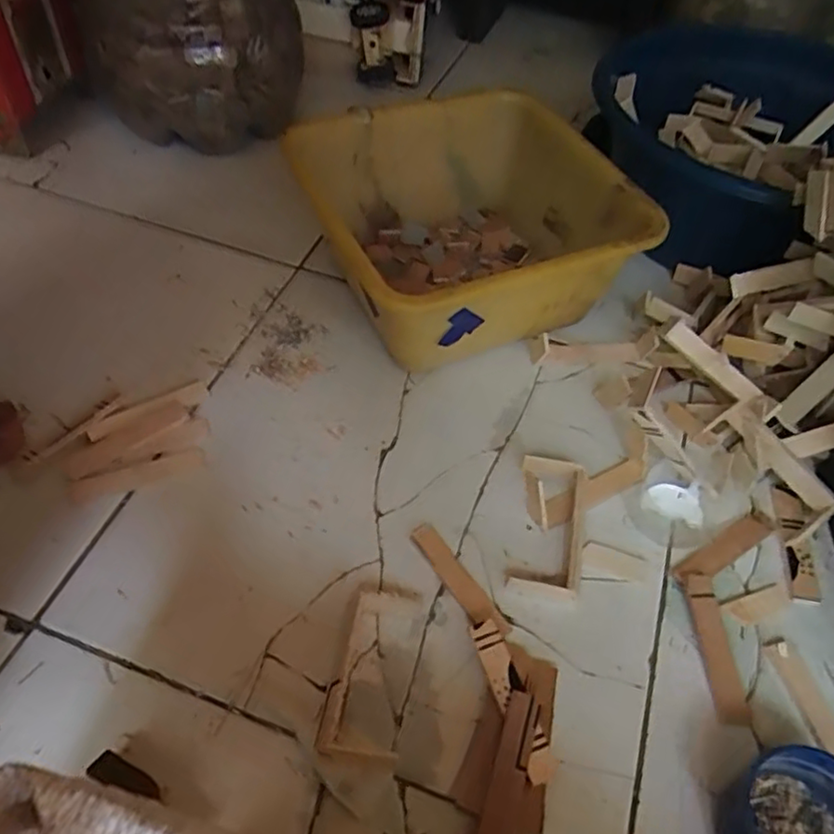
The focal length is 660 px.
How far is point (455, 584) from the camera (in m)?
0.474
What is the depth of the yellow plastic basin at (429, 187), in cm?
62.3
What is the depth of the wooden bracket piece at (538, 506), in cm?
48.7
